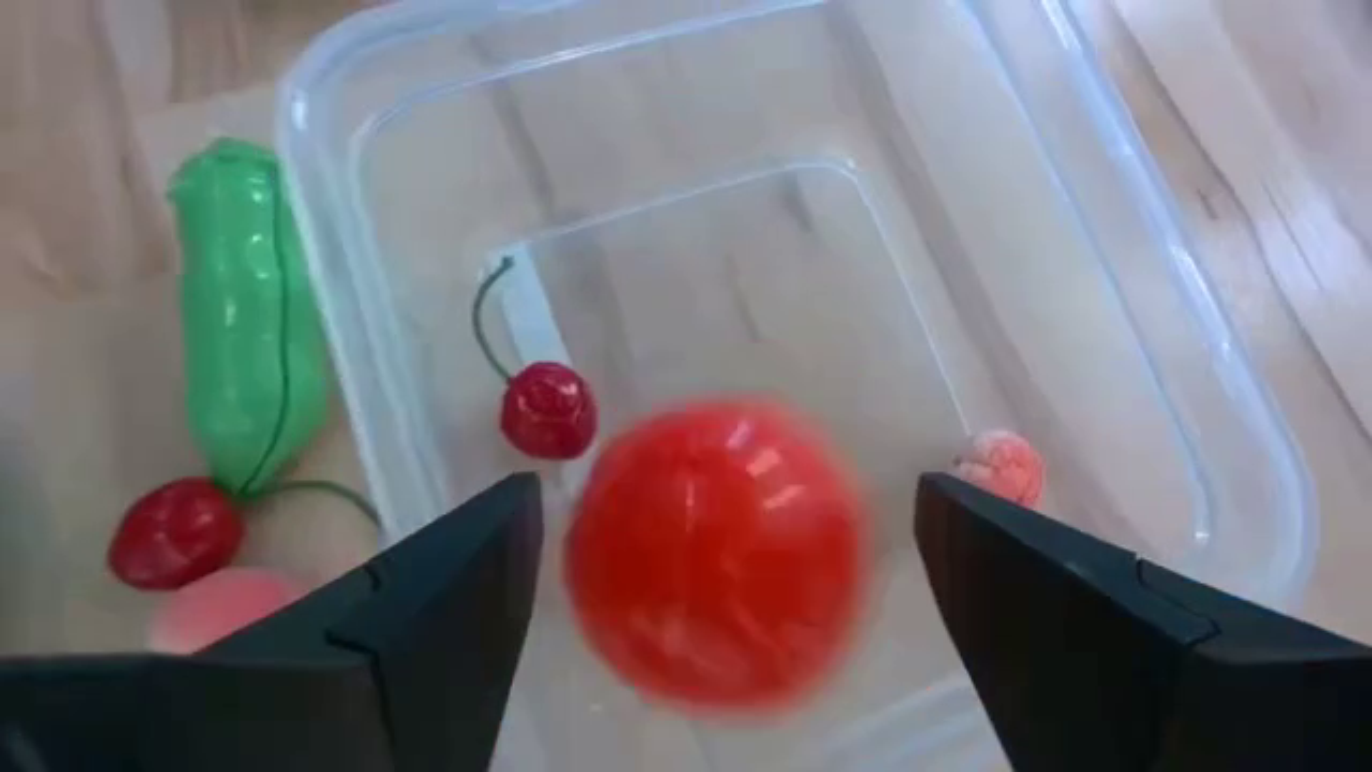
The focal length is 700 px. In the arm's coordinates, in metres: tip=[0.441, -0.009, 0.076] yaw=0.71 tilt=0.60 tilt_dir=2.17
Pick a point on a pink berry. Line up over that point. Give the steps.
Pink berry: pixel (997, 464)
Going straight down, the gripper lands at: (700, 527)
Offset right in the picture ≈ 0.085 m
Offset up in the picture ≈ 0.018 m
Picture right, in the arm's axes = (cos(yaw), sin(yaw)) = (cos(0.71), sin(0.71)) = (0.758, 0.652)
Picture up, in the arm's axes = (-sin(yaw), cos(yaw)) = (-0.652, 0.758)
Move = offset right · picture right + offset up · picture up = 0.085 · (0.758, 0.652) + 0.018 · (-0.652, 0.758) = (0.053, 0.069) m
New position = tip + move = (0.441, -0.009) + (0.053, 0.069) = (0.494, 0.060) m
Distance to move = √(0.053² + 0.069²) = 0.087 m
Lined up before the move (within 0.02 m)? 0.087 ≥ 0.02, so no
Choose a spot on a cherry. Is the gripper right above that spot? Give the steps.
Cherry: pixel (552, 408)
Going straight down, the gripper lands at: (700, 527)
Offset right in the picture ≈ -0.040 m
Offset up in the picture ≈ 0.030 m
Picture right, in the arm's axes = (cos(yaw), sin(yaw)) = (cos(0.71), sin(0.71)) = (0.758, 0.652)
Picture up, in the arm's axes = (-sin(yaw), cos(yaw)) = (-0.652, 0.758)
Move = offset right · picture right + offset up · picture up = -0.040 · (0.758, 0.652) + 0.030 · (-0.652, 0.758) = (-0.050, -0.003) m
New position = tip + move = (0.441, -0.009) + (-0.050, -0.003) = (0.391, -0.012) m
Distance to move = √((-0.050)² + (-0.003)²) = 0.050 m
Lined up (within 0.02 m)? 0.050 ≥ 0.02, so no
